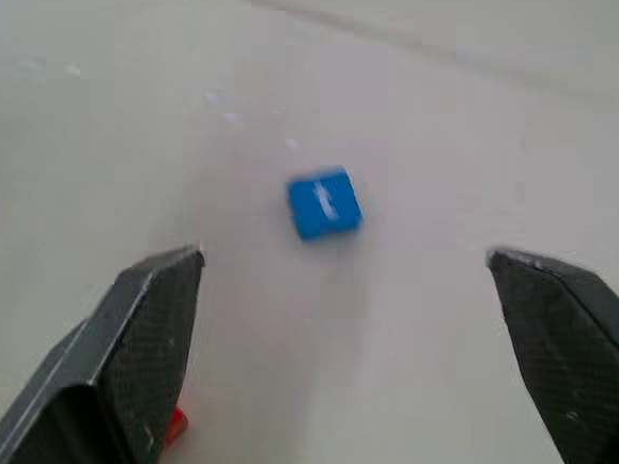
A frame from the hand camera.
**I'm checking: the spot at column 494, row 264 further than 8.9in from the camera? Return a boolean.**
False

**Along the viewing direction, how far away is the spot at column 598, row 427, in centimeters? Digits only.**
6.3

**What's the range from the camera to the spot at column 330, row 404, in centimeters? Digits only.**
16.5

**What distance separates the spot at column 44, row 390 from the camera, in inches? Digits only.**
2.2

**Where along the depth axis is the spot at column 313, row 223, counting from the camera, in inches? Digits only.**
7.7

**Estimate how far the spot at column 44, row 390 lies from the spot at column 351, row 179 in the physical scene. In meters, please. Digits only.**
0.181

